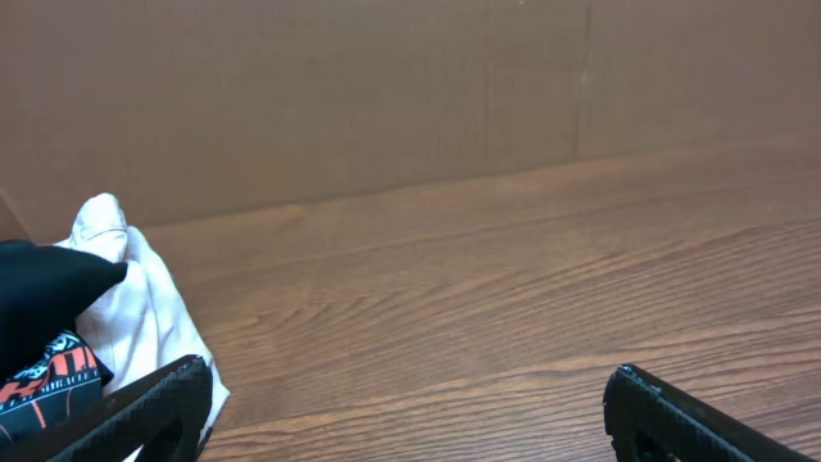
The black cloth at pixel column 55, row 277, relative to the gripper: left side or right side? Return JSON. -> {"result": "left"}
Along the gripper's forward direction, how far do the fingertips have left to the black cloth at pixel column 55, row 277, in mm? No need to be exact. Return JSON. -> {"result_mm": 130}
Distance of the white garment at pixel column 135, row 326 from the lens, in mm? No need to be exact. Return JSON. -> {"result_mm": 299}
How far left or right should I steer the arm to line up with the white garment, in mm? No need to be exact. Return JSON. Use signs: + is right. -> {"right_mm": -200}
